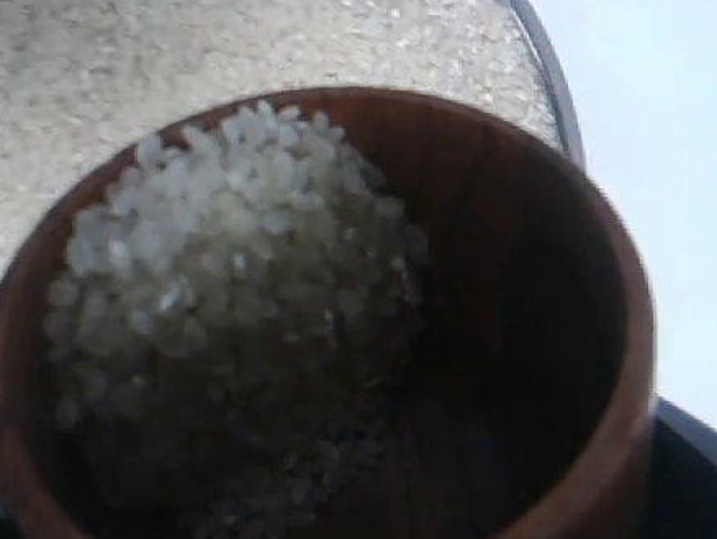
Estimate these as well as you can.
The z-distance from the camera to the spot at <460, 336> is 0.132 m.
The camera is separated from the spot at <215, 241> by 0.103 m.
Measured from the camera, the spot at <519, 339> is 0.123 m away.
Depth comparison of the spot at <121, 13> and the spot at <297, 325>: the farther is the spot at <121, 13>.
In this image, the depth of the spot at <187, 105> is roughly 0.231 m.
